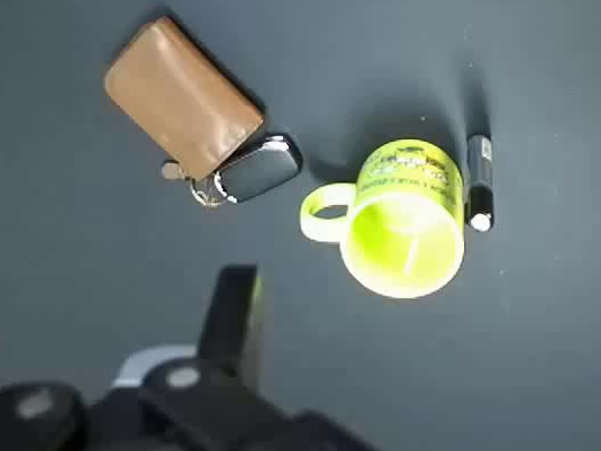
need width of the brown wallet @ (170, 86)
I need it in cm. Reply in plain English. A grasp on the brown wallet @ (170, 86) requires a jaw opening of about 7.6 cm.
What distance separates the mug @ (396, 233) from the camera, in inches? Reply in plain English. The mug @ (396, 233) is at a depth of 26.5 in.
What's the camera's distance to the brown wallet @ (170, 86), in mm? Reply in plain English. From the viewpoint of this photo, the brown wallet @ (170, 86) is 632 mm away.
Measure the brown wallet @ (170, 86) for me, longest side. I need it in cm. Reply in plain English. From one end to the other, the brown wallet @ (170, 86) is roughly 11.1 cm.
